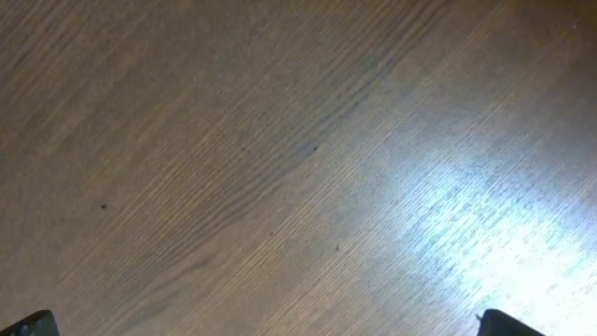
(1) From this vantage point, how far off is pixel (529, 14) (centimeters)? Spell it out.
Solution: thirty-one centimetres
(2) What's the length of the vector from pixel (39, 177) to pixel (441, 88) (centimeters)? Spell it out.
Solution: thirty centimetres
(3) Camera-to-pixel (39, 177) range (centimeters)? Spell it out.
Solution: twenty-six centimetres
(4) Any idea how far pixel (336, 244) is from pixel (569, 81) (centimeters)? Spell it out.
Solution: twenty-two centimetres
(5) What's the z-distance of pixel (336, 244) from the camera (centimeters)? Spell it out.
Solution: thirty-one centimetres
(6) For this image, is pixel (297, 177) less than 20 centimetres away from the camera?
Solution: no
